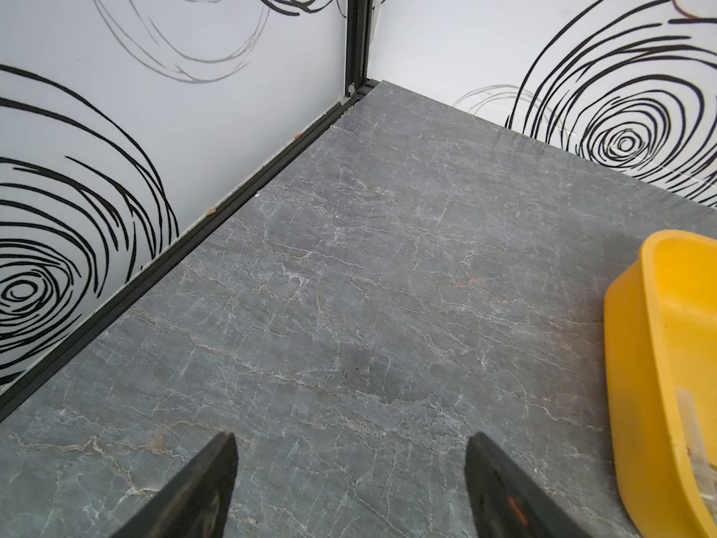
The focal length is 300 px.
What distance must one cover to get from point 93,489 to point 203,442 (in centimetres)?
7.1

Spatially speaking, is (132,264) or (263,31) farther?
(263,31)

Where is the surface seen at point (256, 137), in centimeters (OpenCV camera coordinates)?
(-14.2, -17.2, 41.9)

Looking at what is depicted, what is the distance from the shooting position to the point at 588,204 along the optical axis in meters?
0.392

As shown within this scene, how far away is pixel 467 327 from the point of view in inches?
11.25

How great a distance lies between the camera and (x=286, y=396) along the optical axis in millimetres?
241

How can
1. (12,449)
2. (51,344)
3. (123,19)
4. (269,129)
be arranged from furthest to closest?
(269,129) → (51,344) → (123,19) → (12,449)

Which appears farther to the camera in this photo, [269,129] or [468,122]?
[468,122]

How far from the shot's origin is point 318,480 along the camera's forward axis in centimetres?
21.2

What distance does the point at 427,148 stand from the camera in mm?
429

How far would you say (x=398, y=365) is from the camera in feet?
0.856

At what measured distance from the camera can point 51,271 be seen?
0.267m

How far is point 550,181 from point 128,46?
1.590ft

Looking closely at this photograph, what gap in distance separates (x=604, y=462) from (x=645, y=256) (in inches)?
6.19

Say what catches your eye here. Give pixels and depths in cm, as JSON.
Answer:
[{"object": "box", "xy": [632, 353], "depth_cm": 22.9}]

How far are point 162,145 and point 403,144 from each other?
0.972 ft

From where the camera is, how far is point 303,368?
0.831ft

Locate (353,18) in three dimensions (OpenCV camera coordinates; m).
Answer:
(-0.008, -0.375, 0.486)
